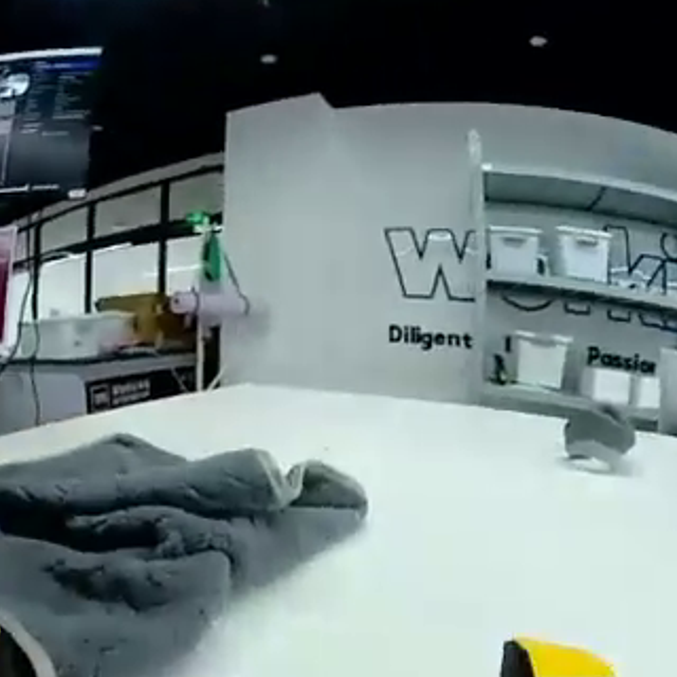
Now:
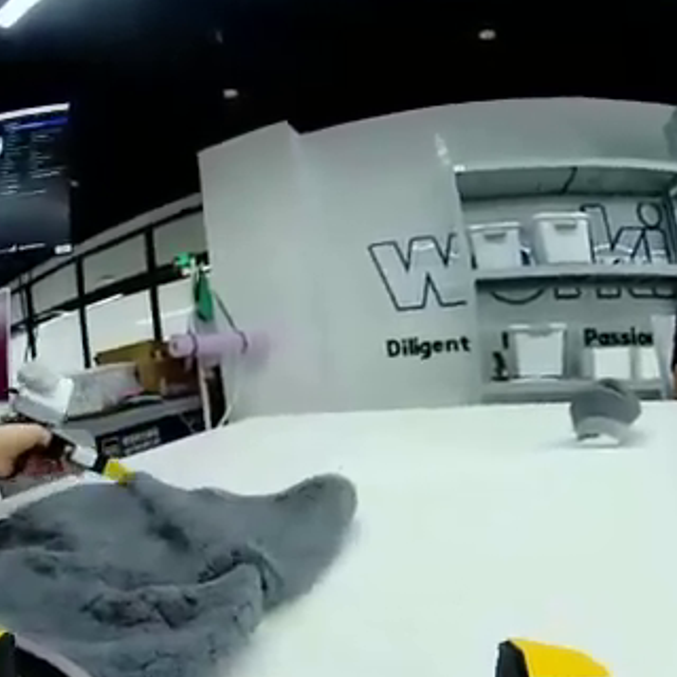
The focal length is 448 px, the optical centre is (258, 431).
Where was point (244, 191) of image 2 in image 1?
[267, 157]
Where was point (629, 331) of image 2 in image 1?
[632, 356]
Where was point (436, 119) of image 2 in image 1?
[472, 115]
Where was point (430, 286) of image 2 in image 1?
[441, 278]
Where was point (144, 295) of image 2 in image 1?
[153, 247]
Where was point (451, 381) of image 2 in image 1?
[448, 376]
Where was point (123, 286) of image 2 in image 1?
[133, 236]
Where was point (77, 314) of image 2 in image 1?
[83, 257]
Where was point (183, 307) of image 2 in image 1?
[190, 264]
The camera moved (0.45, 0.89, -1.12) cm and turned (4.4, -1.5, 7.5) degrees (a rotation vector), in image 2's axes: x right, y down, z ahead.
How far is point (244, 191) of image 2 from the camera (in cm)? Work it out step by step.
Same point in image 1: (267, 157)
Lens distortion: too large to triangulate
Depth: about 271.7 cm
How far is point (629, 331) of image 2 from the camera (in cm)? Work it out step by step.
Same point in image 1: (632, 356)
Lens distortion: too large to triangulate
Depth: about 192.8 cm
